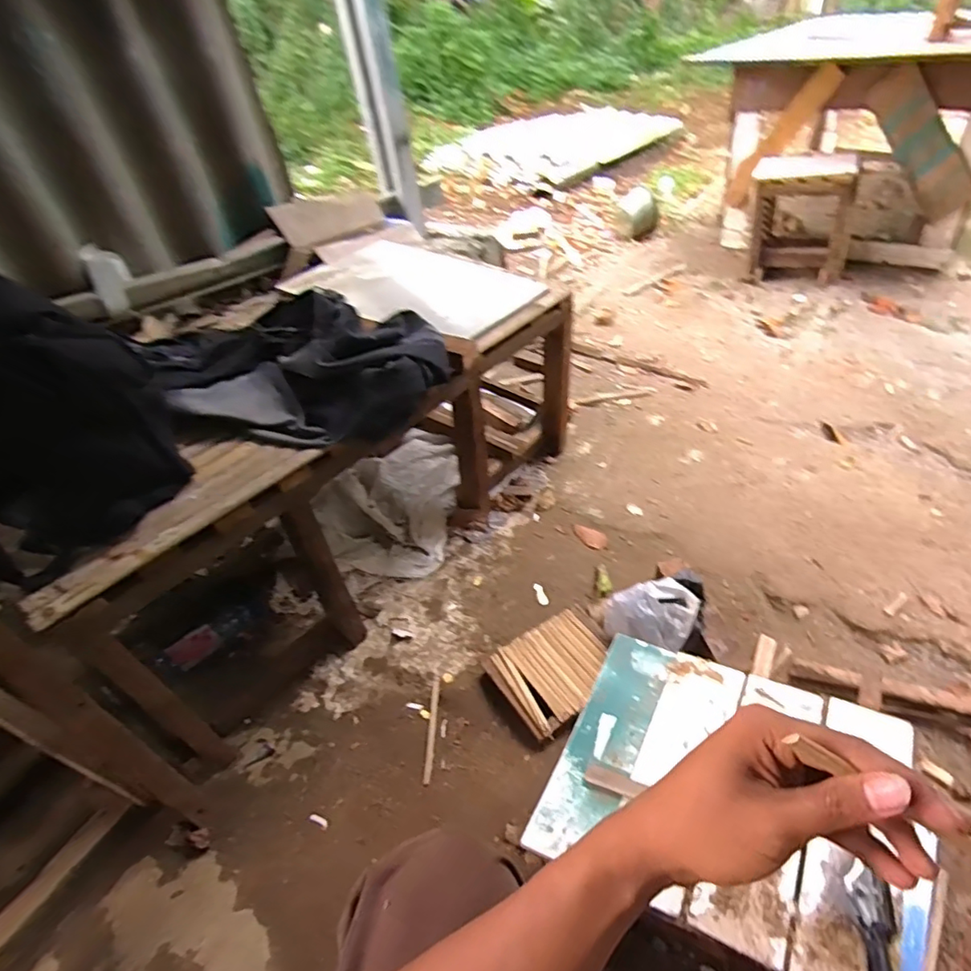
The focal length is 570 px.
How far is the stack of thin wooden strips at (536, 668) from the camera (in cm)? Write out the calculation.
Opposite edges: (505, 701), (599, 630)
Real size ≈ 22.3 cm
Size in the image = √((599 - 505)² + (701 - 630)²) = 118 px
Distance = focal length · real size / size in the image = 570 · 22.3 / 118 = 107.7 cm
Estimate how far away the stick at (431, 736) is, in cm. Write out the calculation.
Opposite edges: (436, 674), (427, 786)
Real size ≈ 20.2 cm
Size in the image = √((436 - 427)² + (786 - 674)²) = 112 px
Distance = focal length · real size / size in the image = 570 · 20.2 / 112 = 102.8 cm
